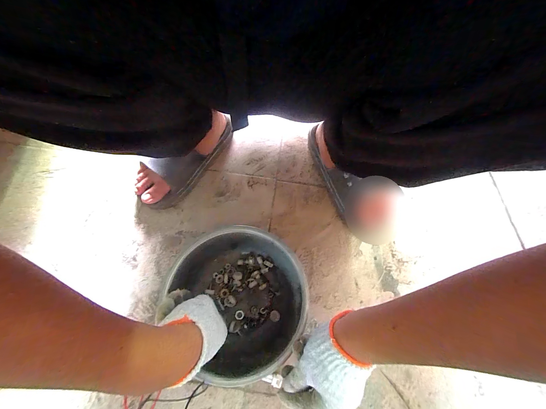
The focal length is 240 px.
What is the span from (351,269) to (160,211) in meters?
0.415

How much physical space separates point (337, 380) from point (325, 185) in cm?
37.1

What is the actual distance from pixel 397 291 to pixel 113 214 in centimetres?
60.4

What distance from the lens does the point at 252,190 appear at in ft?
1.767

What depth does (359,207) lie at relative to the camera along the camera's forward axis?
48.3cm

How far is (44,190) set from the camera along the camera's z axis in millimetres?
528

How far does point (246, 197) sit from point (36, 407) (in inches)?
19.62

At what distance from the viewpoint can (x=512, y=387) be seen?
408mm

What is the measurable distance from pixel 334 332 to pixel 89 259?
1.583 feet

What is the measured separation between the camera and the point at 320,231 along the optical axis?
0.507 meters

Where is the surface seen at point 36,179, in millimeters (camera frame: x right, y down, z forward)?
(-527, -57, 534)

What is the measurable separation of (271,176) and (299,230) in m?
0.140

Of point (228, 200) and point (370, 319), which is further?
point (228, 200)

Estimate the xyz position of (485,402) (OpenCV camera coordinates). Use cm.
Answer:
(35.7, 33.2, 40.1)

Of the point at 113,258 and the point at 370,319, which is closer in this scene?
the point at 370,319

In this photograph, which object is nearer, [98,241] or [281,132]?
[98,241]

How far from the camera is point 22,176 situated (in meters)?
0.533

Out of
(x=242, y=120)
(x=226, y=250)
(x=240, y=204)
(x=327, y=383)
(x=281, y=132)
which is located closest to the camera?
(x=327, y=383)

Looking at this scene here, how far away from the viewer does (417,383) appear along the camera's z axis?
0.414 meters

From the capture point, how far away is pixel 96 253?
18.94 inches

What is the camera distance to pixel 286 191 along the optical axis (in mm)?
539

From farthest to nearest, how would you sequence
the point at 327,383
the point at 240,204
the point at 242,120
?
the point at 240,204
the point at 242,120
the point at 327,383

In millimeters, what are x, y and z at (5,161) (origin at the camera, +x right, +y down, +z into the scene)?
(-623, -101, 558)
